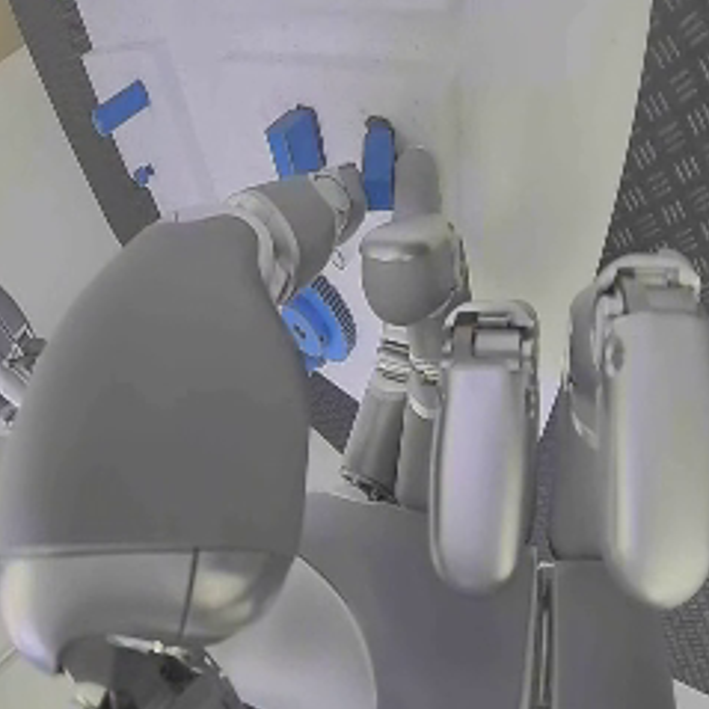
Prompt: what is distance of the point at 315,34 to the camera
(Unit: millimeters) Format: JSON
Response: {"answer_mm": 114}

Prompt: what is distance of the point at 579,117 to the camera
(Unit: millimeters) Format: JSON
Response: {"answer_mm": 86}

Prompt: what is distance of the point at 203,102 to the camera
(Unit: millimeters) Format: JSON
Response: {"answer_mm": 180}

Prompt: what is distance of the point at 197,45 to the camera
(Unit: millimeters) Format: JSON
Response: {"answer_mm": 156}

Prompt: what is distance of the point at 565,149 to the camera
(Unit: millimeters) Format: JSON
Response: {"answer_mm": 93}

